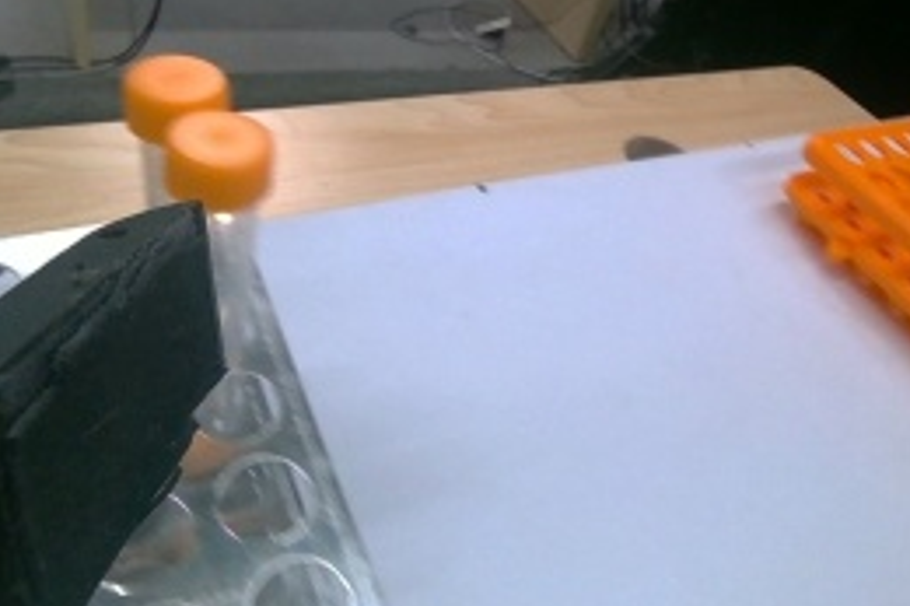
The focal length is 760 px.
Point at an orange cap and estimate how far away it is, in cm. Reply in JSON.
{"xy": [173, 82], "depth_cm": 16.1}
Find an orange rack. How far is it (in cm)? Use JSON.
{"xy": [901, 190], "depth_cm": 38.7}
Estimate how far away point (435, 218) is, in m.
0.345
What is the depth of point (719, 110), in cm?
54.5
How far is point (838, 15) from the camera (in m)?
1.330
